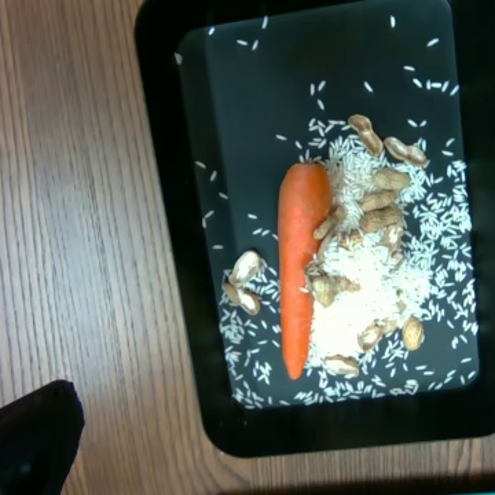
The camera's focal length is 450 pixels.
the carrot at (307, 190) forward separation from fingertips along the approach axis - 173 millimeters.
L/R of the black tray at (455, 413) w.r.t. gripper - Right.
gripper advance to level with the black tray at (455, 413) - 147 millimeters.
